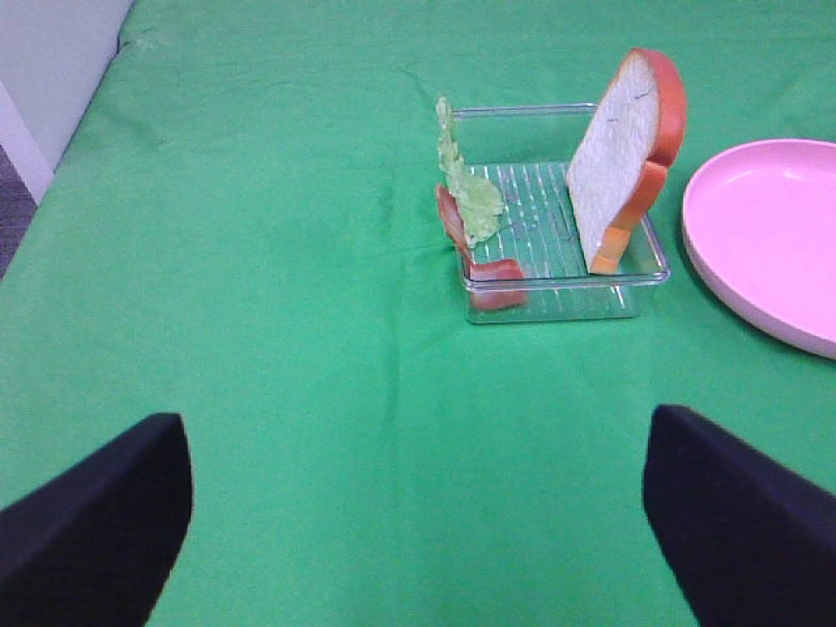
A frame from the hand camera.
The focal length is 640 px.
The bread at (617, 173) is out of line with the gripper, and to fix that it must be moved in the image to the left.
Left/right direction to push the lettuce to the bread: right.
